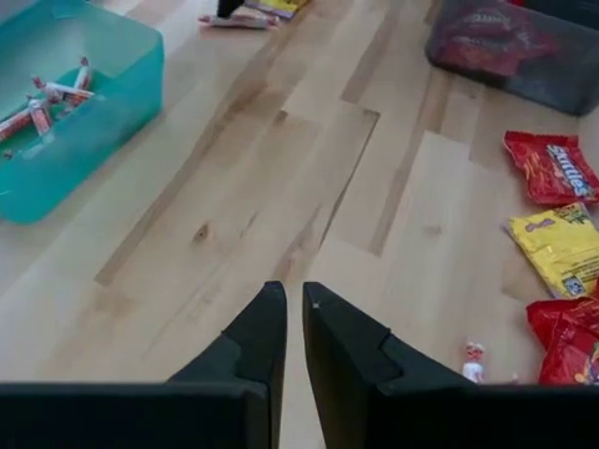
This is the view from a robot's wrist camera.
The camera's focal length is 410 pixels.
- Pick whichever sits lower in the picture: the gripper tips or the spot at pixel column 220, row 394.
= the spot at pixel column 220, row 394
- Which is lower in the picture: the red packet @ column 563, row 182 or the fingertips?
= the fingertips
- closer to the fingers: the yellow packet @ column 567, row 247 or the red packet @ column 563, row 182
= yellow packet
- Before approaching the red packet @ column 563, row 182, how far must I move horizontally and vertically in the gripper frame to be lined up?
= 0.251 m right, 0.025 m down
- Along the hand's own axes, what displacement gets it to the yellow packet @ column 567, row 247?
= 0.219 m right, 0.060 m down, 0.179 m forward
